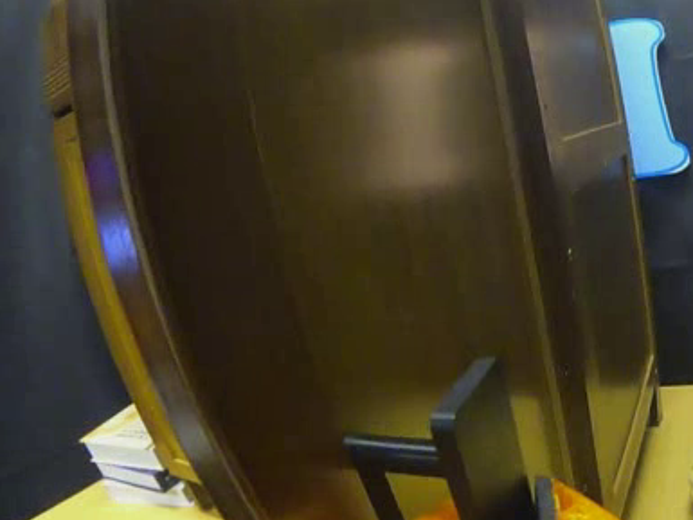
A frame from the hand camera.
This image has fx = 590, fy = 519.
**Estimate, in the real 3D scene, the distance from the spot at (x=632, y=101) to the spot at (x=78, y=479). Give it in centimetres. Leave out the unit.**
168.2

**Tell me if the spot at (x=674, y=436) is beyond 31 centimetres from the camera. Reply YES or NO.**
YES

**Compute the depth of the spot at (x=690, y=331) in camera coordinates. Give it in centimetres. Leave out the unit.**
86.1

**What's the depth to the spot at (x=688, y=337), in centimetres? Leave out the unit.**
86.4

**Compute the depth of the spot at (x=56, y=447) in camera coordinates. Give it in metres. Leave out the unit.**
1.394

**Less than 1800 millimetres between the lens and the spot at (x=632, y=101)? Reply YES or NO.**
YES

